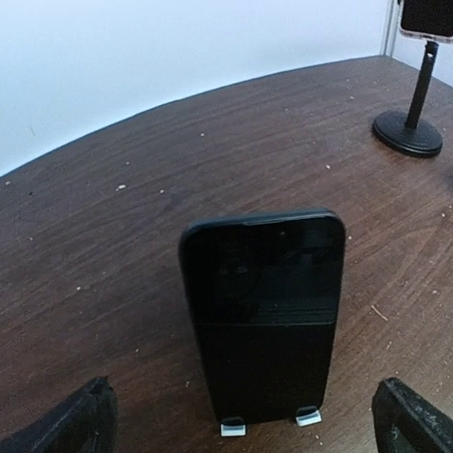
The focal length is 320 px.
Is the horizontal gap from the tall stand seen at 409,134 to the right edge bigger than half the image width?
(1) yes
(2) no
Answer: (2) no
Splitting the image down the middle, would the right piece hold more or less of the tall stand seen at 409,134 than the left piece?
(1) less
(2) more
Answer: (2) more
